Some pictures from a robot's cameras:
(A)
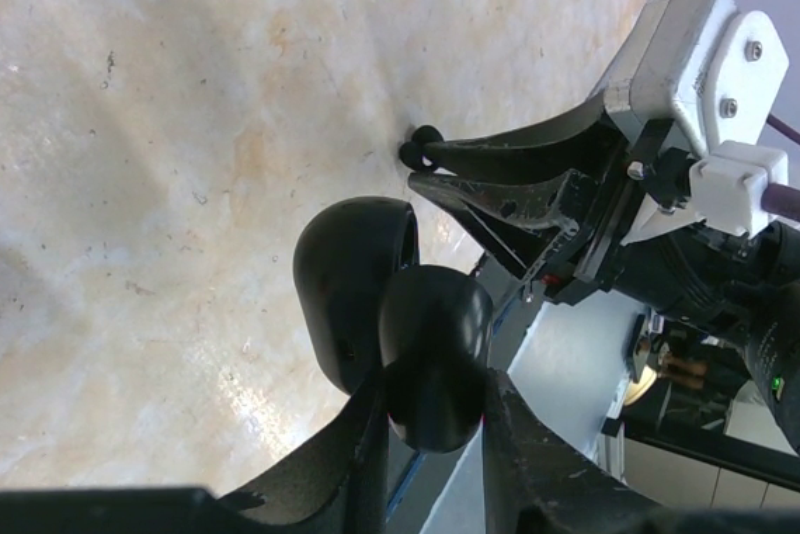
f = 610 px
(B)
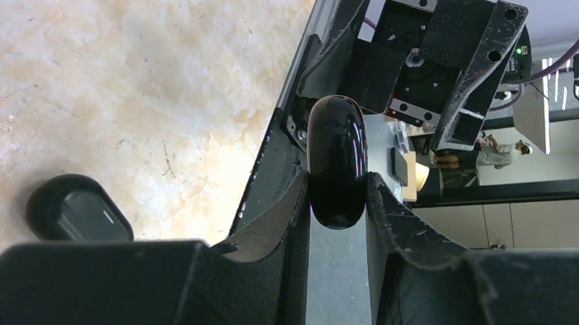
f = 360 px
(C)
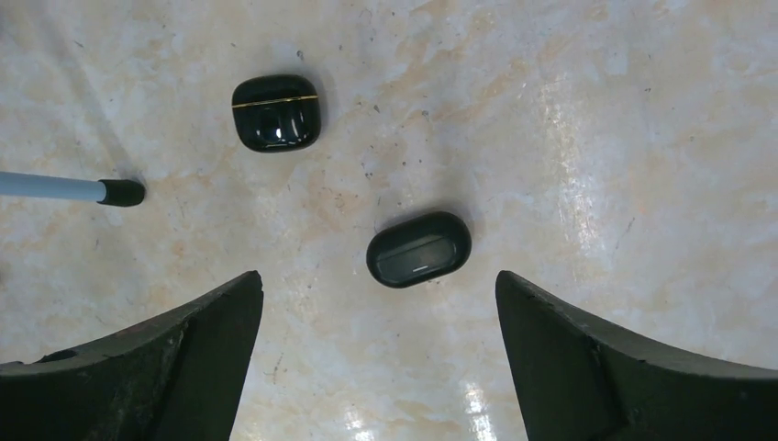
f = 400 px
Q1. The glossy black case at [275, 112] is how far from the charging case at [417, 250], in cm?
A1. 11.5 cm

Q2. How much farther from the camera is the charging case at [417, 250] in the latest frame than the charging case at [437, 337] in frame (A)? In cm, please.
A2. 12.2 cm

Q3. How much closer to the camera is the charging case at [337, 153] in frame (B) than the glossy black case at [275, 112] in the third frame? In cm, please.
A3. 10.0 cm

